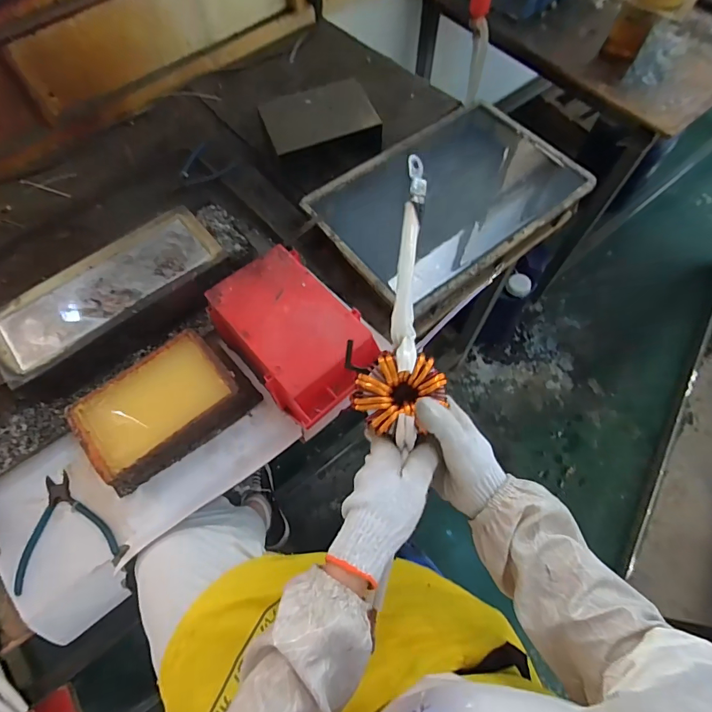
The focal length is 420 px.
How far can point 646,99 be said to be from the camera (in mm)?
987

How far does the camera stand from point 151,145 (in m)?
0.907

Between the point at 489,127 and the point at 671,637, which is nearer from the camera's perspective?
the point at 671,637

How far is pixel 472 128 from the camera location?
33.25 inches

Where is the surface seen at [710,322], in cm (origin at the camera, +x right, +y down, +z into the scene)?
(129.1, -12.2, 154.2)

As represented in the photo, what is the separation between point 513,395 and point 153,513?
1262 mm

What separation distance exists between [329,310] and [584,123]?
2.164 meters

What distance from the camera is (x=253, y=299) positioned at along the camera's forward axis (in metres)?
0.580

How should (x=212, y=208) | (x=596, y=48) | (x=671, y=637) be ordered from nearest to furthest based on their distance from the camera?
(x=671, y=637)
(x=212, y=208)
(x=596, y=48)

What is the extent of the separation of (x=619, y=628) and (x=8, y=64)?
48.40 inches

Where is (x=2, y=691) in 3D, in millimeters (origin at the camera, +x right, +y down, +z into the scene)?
(-427, 406, 500)

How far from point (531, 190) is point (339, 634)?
730 millimetres

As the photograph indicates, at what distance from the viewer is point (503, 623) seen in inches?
18.70

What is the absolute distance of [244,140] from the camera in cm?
90.6

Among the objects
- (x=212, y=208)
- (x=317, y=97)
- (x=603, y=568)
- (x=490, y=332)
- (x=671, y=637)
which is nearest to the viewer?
(x=671, y=637)

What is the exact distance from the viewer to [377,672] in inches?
16.45

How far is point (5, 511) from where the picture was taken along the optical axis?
0.561m

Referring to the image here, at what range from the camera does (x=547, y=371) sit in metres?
1.536

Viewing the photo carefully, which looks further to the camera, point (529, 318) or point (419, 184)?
point (529, 318)

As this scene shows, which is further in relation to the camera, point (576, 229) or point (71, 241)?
point (576, 229)

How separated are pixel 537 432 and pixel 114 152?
1457 mm

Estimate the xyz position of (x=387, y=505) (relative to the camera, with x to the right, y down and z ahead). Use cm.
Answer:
(2.8, 13.0, 36.3)

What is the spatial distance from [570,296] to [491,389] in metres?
0.583
